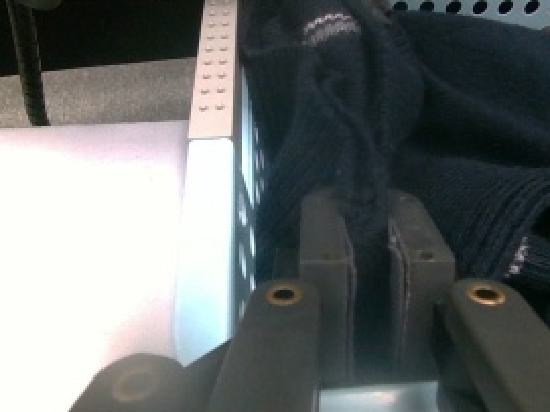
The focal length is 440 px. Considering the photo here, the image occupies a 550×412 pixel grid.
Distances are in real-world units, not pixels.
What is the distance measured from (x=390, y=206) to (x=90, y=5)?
1145 millimetres

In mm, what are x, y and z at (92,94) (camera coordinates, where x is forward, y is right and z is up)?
(1329, -527, 326)

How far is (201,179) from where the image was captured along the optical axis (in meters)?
0.089

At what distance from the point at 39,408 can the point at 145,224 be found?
0.251 feet

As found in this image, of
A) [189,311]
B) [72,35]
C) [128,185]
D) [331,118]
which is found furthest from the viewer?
[72,35]

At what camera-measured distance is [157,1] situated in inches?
41.14

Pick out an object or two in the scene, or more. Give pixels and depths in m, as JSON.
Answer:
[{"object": "sweater", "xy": [540, 120], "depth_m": 0.183}]

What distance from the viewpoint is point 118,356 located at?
0.164m

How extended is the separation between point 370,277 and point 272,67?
0.089 metres

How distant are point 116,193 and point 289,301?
15.9cm

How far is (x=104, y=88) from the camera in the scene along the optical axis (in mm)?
1343

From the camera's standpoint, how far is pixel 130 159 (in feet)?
0.727

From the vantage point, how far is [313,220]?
95 millimetres

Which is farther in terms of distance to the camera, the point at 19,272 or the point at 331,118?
the point at 19,272

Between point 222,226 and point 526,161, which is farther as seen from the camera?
point 526,161

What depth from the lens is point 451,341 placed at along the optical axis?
0.072 metres

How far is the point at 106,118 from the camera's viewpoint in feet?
4.156

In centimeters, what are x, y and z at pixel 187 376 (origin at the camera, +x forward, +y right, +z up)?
(6.3, -1.2, -2.4)
